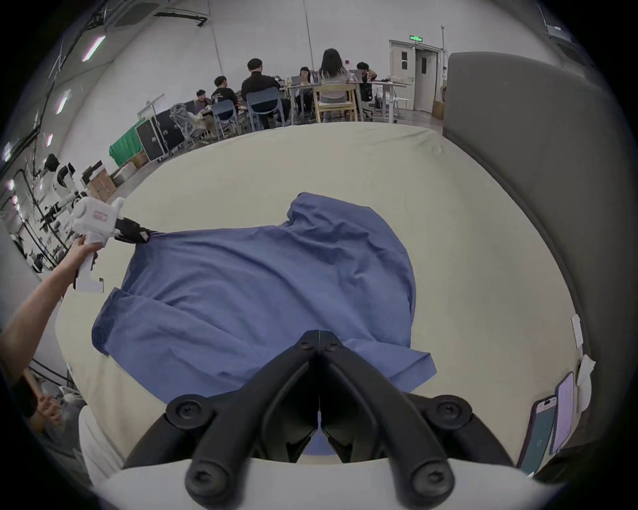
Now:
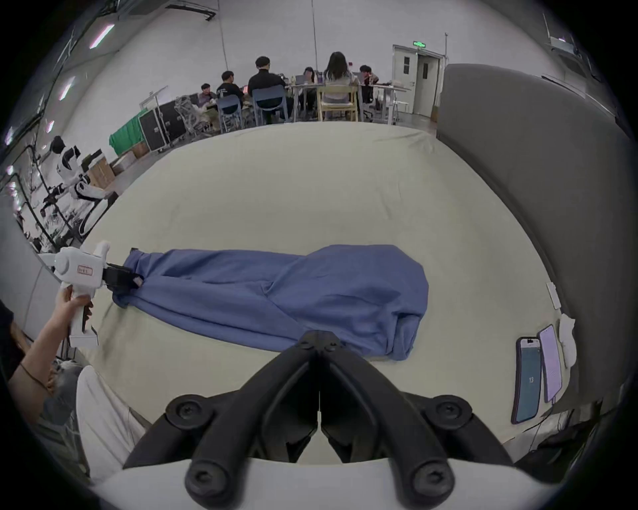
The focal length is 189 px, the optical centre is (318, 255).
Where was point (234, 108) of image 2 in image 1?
[230, 114]
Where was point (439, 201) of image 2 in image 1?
[456, 222]
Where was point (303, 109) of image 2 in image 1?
[301, 111]
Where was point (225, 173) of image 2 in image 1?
[204, 194]
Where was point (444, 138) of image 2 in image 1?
[451, 135]
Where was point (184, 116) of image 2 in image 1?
[181, 124]
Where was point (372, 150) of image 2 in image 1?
[372, 155]
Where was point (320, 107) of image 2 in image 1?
[317, 107]
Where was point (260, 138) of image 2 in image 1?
[248, 147]
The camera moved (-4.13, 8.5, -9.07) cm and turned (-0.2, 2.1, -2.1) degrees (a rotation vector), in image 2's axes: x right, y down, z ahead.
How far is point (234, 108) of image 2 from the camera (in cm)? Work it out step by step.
In image 1: (230, 114)
Lens distortion: too large to triangulate
Estimated depth ≈ 238.7 cm
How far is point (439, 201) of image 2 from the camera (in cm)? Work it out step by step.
In image 1: (456, 222)
Lens distortion: too large to triangulate
Estimated depth ≈ 43.2 cm
